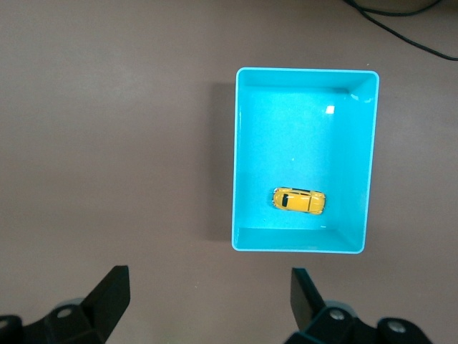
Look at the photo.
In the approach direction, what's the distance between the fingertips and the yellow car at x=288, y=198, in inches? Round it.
15 in from the fingertips.
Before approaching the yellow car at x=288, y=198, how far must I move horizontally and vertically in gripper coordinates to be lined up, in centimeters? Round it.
Move 13 cm right and 4 cm down.
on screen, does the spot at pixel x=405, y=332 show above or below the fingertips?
The spot at pixel x=405, y=332 appears below the fingertips in the 2D image.
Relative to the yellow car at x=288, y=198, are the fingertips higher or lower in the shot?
The fingertips are lower in the shot.
